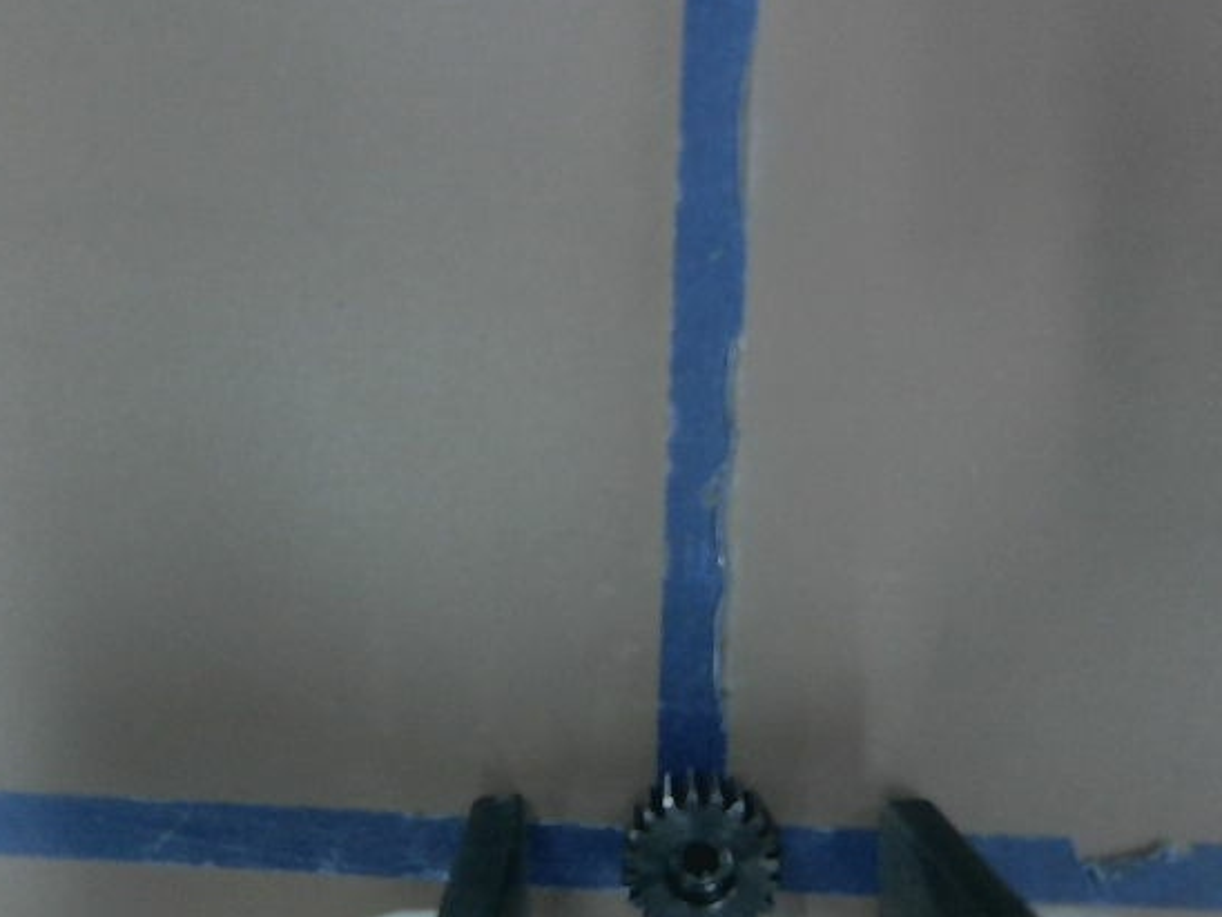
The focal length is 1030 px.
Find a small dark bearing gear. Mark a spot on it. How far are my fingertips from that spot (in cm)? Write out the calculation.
Where the fingertips would meet: at (701, 848), depth ≈ 16.0 cm
Small dark bearing gear: at (701, 846), depth ≈ 14.4 cm
Forward = object depth − fingertip depth = 14.4 − 16.0 = -1.6 cm
Right of the fingertips ≈ -0.1 cm
Down from the fingertips ≈ -0.6 cm
Straight-line distance = √(forward² + right² + down²) = √((-1.6)² + (-0.1)² + (-0.6)²) = 1.7 cm
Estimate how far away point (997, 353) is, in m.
0.142
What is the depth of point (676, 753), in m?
0.148
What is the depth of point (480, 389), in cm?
14.6
